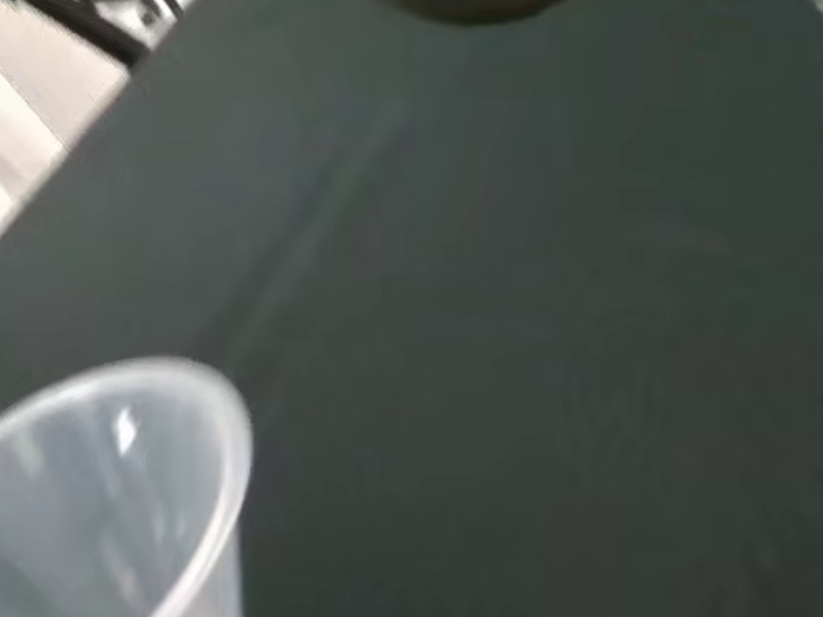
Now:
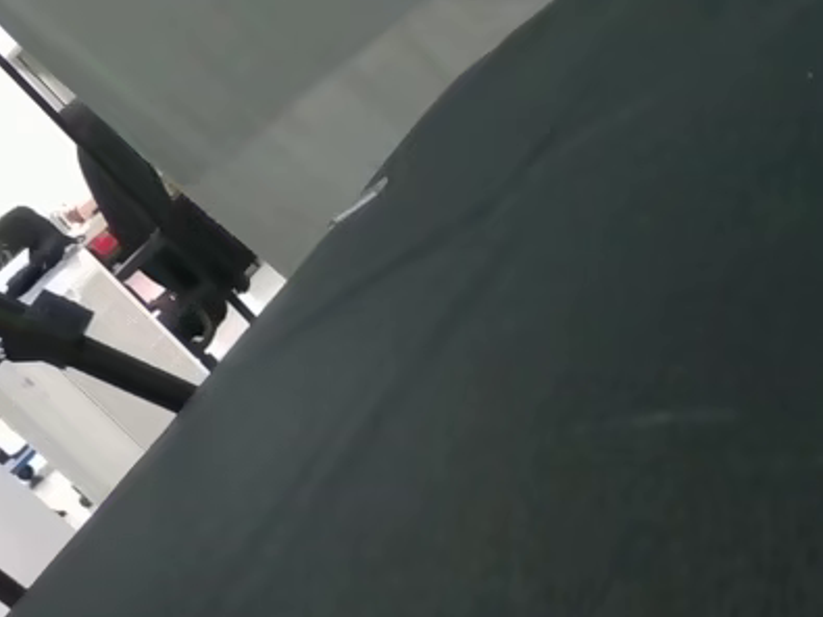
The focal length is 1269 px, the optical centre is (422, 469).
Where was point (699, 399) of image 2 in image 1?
[704, 225]
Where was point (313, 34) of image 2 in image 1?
out of view
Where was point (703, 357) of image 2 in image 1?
[707, 187]
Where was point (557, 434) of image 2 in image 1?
[578, 223]
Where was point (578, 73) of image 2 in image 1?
out of view
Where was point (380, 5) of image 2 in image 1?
out of view
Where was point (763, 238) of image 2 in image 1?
[760, 87]
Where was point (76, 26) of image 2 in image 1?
out of view
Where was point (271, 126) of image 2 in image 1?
out of view
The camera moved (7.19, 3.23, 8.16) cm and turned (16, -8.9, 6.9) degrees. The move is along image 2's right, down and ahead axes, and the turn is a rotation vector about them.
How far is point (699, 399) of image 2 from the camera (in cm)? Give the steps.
Match in image 1: (704, 225)
Lens distortion: small
Without the rotation = (704, 225) rotated by (-16, 8.9, -6.9) degrees = (902, 534)
Parallax in x = 902 − 699 = 203 px
Pixels from centre = 902 − 422 = 480 px
Depth = (focal length × move right − pixels from centre × move ahead) / parallax = (1269 × 7.19 − 480 × 8.16) / 203 = (9124.11 − 3916.8) / 203 = 5207.31 / 203 = 25.7 cm
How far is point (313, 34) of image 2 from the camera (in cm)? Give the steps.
Match in image 1: out of view, so can't triangulate
Depth by eye ≈ 199.0 cm
